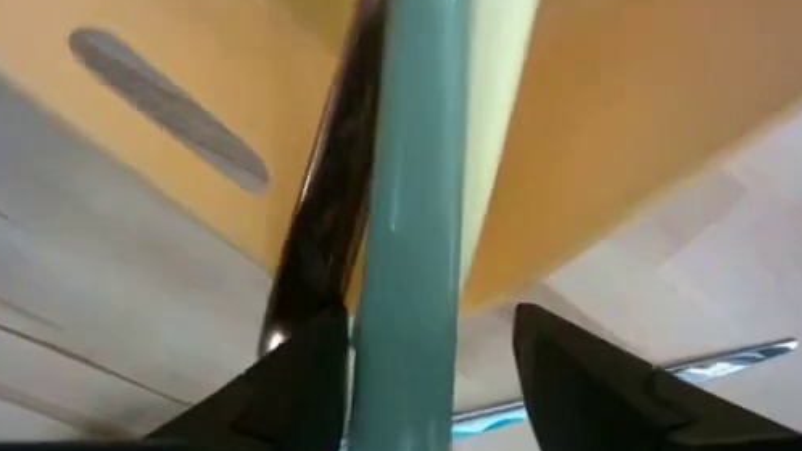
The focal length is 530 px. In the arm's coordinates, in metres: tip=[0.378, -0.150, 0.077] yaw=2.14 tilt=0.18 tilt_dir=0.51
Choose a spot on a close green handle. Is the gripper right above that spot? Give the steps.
Close green handle: at (403, 247)
Spot straight below the gripper: (442, 331)
Offset right in the picture: about -0.008 m
Offset up in the picture: about 0.026 m
Picture right, in the arm's axes = (cos(yaw), sin(yaw)) = (cos(2.14), sin(2.14)) = (-0.539, 0.842)
Picture up, in the arm's axes = (-sin(yaw), cos(yaw)) = (-0.842, -0.539)
Move = offset right * picture right + offset up * picture up = -0.008 * (-0.539, 0.842) + 0.026 * (-0.842, -0.539) = (-0.018, -0.021) m
New position = tip + move = (0.378, -0.150) + (-0.018, -0.021) = (0.360, -0.171) m
Distance to move = sqrt((-0.018)^2 + (-0.021)^2) = 0.028 m
Lined up (within 0.02 m)? 0.028 >= 0.02, so no
